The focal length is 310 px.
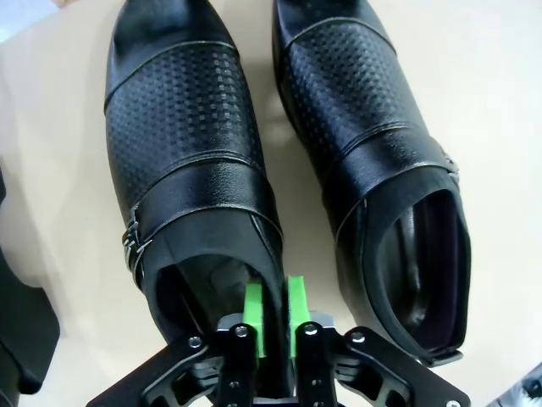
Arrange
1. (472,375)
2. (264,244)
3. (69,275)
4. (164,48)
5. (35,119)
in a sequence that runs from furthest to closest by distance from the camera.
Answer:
(472,375) > (69,275) > (35,119) > (164,48) > (264,244)

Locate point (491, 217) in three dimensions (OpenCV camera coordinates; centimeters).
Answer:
(21.9, 0.8, 25.0)

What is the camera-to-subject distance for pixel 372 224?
13.4 cm

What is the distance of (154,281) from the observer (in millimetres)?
120

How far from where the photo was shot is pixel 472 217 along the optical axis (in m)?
0.24

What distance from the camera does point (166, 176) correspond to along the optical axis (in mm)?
127

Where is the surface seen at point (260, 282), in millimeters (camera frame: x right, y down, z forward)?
(-4, 30, 125)

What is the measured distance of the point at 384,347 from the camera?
8.9 cm

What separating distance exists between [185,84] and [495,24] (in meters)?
0.31

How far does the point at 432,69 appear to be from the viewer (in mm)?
211

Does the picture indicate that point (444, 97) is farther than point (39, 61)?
Yes

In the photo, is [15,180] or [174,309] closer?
[174,309]

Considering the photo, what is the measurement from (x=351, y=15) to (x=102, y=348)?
31.1 cm

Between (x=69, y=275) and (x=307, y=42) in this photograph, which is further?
(x=69, y=275)

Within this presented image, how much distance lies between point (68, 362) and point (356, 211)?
0.28 metres

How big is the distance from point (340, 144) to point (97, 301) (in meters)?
0.21

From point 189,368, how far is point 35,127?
0.20m

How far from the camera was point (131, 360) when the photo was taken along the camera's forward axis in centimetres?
22.1

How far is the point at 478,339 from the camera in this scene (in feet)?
0.93

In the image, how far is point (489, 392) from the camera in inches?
12.61

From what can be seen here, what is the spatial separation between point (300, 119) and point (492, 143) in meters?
0.20

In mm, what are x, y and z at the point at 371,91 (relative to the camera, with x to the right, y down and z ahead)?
(52, -62, 146)

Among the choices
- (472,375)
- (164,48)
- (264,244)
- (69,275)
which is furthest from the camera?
(472,375)
